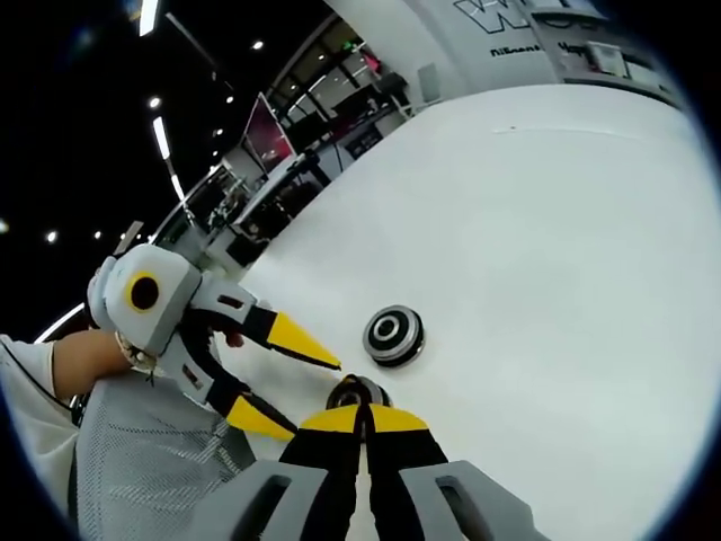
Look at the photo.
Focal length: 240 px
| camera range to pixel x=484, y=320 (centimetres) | 14.3 |
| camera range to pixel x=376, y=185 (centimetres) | 41.9 |
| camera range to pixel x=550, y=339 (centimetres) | 10.7 |
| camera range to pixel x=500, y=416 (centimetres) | 9.9 |
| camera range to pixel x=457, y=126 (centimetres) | 43.9 |
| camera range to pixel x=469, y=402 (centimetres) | 11.5 |
